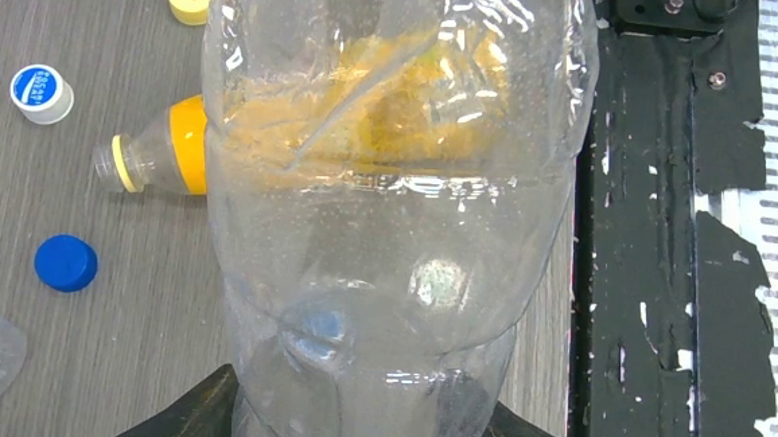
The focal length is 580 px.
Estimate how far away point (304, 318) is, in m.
0.081
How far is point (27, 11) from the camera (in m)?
0.352
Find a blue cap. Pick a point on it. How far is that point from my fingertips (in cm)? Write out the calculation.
Where the fingertips would meet: pixel (336, 378), depth ~ 14.9 cm
Blue cap: pixel (65, 257), depth ~ 31.2 cm
Forward = object depth - fingertip depth = 31.2 - 14.9 = 16.3 cm
Right of the fingertips ~ -14.9 cm
Down from the fingertips ~ -4.5 cm
Total distance = sqrt(forward**2 + right**2 + down**2) = sqrt(16.3**2 + (-14.9)**2 + (-4.5)**2) = 22.5 cm
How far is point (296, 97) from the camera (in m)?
0.074
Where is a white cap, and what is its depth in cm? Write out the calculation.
Position in the image: (41, 93)
Edge pixels: (22, 112), (60, 75)
Span in pixels = sqrt((60 - 22)**2 + (112 - 75)**2) = 53 px
Actual span ~ 3.0 cm
Distance = focal length * actual span / span in pixels = 580 * 3.0 / 53 = 32.8 cm
